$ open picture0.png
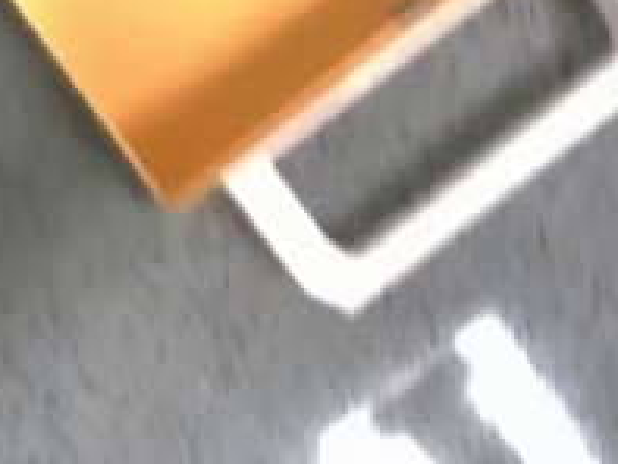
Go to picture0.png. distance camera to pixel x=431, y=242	12.2 inches.
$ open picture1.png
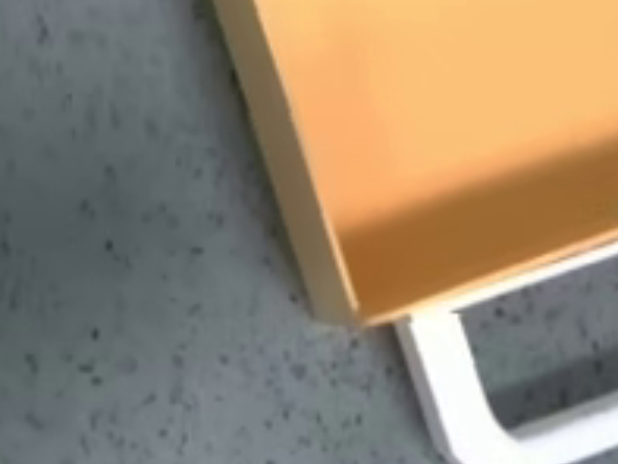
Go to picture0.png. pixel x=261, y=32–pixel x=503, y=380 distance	5.6 inches.
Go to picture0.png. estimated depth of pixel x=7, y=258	12.6 inches.
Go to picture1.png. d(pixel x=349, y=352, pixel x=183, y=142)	3.2 inches.
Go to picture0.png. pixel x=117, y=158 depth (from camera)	12.8 inches.
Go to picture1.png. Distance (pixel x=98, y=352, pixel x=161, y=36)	3.9 inches.
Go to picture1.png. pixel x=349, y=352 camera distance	12.2 inches.
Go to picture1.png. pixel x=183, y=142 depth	12.2 inches.
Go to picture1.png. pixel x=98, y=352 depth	11.7 inches.
